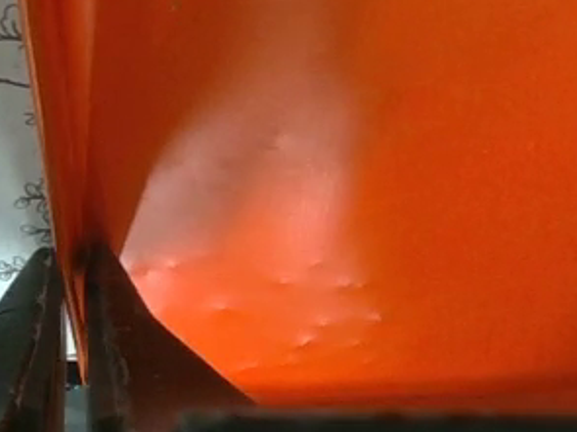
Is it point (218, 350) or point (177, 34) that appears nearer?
point (177, 34)

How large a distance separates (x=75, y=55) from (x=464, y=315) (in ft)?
0.328

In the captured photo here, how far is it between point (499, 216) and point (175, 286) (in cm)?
5.6

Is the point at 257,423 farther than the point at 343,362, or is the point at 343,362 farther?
the point at 343,362

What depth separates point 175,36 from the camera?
112 mm

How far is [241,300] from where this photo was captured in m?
0.163

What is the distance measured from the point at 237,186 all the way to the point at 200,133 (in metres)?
0.014

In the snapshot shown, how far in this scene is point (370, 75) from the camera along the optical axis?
124 millimetres

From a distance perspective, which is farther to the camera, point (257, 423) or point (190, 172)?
point (190, 172)

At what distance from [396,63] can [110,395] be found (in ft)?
0.212

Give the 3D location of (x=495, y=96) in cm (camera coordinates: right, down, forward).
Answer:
(2.9, -1.8, 13.2)

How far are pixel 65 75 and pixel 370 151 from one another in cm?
4.9

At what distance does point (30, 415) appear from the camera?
76mm

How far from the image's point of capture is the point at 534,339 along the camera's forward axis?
0.190 metres

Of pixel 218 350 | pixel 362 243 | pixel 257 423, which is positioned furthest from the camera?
pixel 218 350

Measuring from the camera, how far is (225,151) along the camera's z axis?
0.131m

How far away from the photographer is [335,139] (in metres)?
0.133

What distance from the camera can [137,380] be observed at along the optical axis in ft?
0.282

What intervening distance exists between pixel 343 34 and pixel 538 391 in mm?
120

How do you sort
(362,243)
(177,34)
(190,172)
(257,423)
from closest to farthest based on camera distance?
(257,423), (177,34), (190,172), (362,243)

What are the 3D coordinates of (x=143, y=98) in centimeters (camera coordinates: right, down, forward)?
(-2.1, -1.7, 11.9)

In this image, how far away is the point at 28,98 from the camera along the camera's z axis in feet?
0.383

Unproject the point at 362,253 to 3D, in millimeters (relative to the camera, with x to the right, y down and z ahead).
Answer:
(12, 6, 157)
